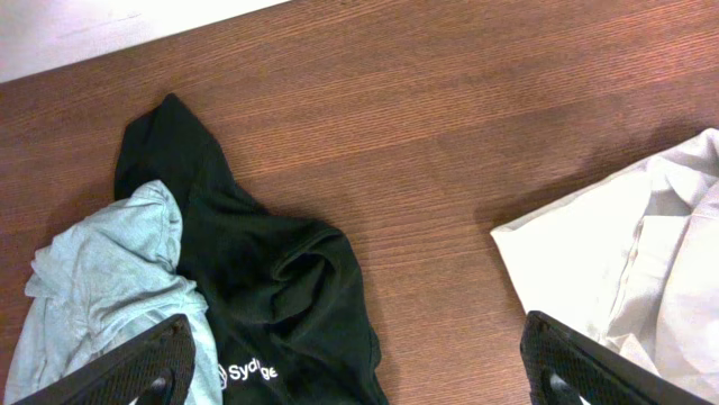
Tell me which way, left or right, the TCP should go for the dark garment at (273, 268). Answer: Left.
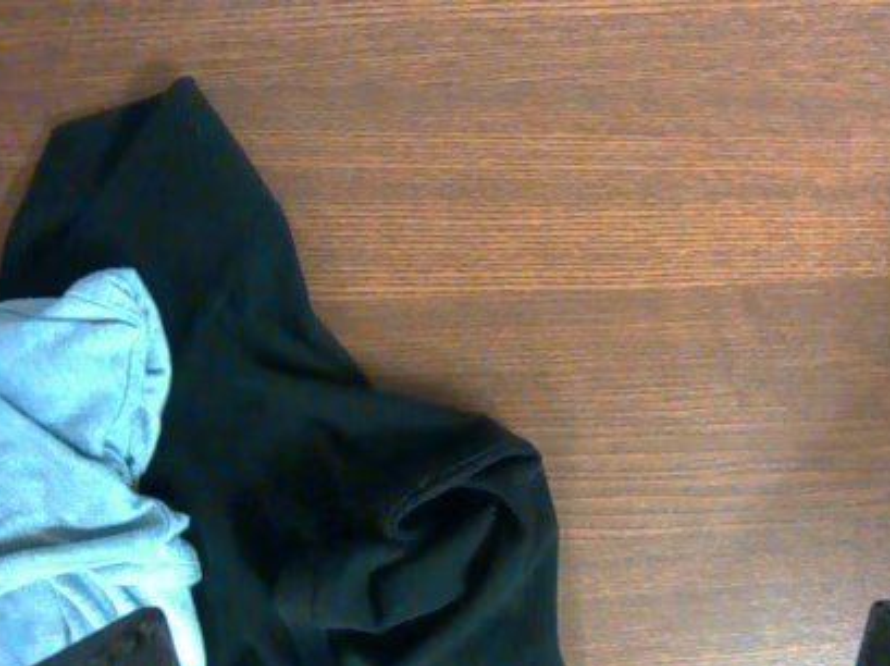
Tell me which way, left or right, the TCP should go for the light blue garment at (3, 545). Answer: Left.
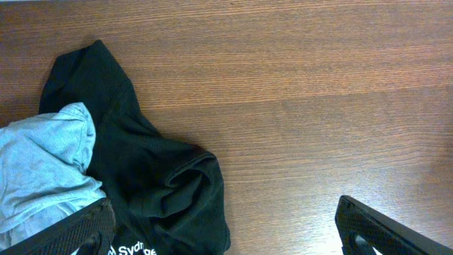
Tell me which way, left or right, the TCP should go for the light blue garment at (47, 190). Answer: Left.
